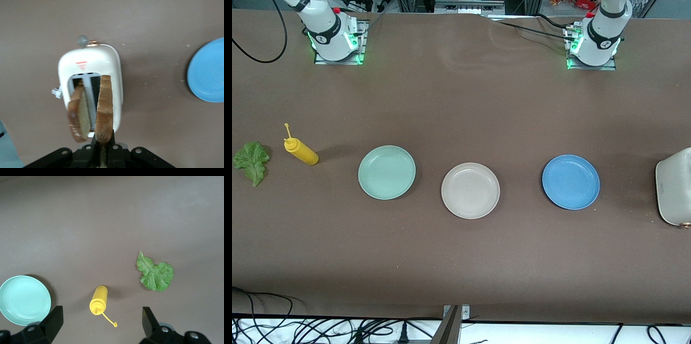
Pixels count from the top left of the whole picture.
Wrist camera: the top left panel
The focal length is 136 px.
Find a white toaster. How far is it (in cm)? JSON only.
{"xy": [114, 66], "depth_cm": 29.5}
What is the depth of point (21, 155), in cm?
60.0
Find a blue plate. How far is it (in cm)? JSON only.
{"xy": [208, 74], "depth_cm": 42.2}
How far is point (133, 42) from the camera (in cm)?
41.5
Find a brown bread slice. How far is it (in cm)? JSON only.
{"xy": [104, 105], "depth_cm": 15.1}
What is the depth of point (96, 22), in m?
0.405
